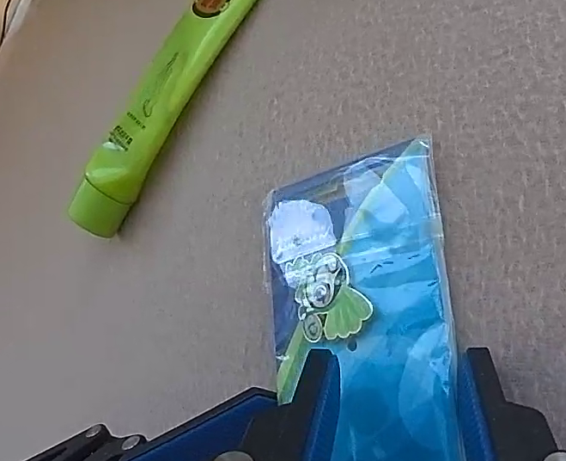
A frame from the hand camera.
range to the surface at [307, 218]: 6.5 inches
range to the surface at [338, 196]: 6.3 inches
range to the surface at [405, 199]: 5.6 inches
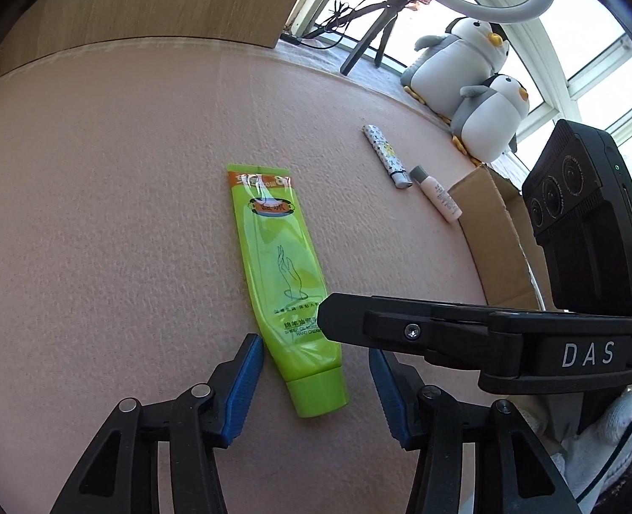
range to the surface at [317, 165]: 7.9 inches
range to the surface at [310, 475]: 4.1 inches
range to the surface at [297, 405]: 4.4 inches
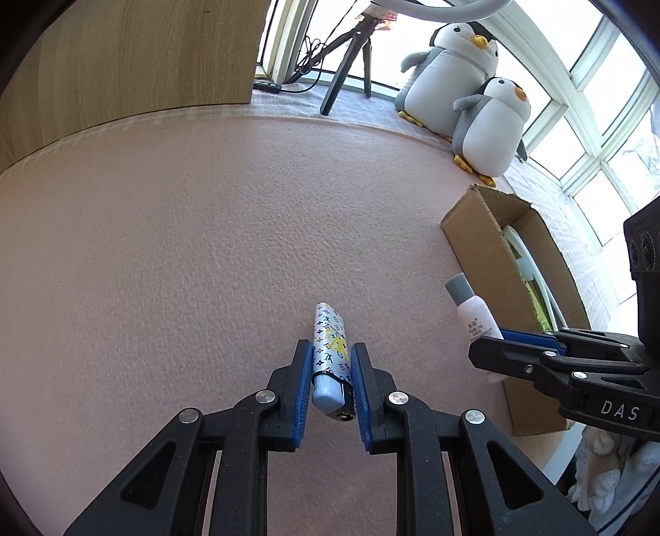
range to the surface at [146, 126]: 8.6 inches
range to the surface at [481, 250]: 8.4 inches
range to the surface at [191, 295]: 6.0 inches
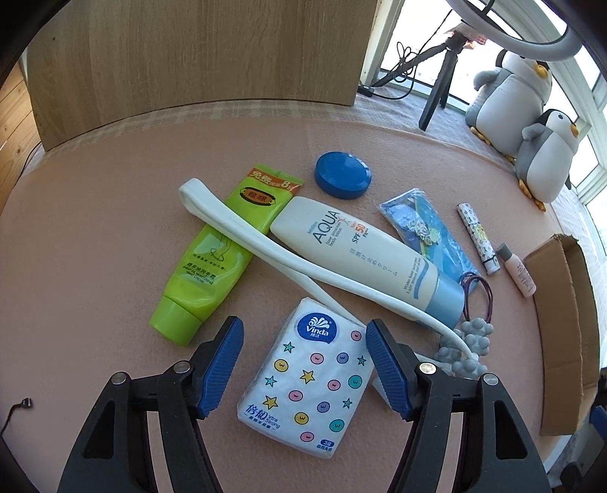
range to the surface at [112, 230]: 5.9 inches
range to the surface at [263, 248]: 5.3 inches
range to the surface at [203, 431]: 4.1 inches
